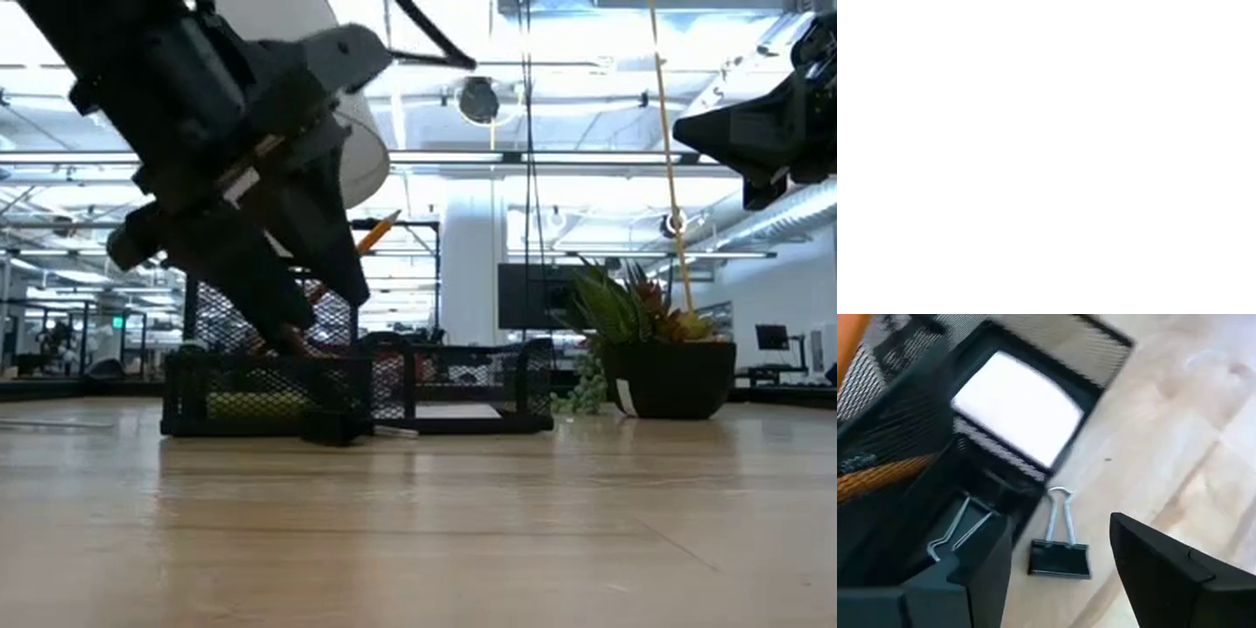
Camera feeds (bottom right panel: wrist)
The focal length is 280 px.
> Do you know how far the fingertips are from the small black clip near <1058, 549>? Round it.
Approximately 6 cm
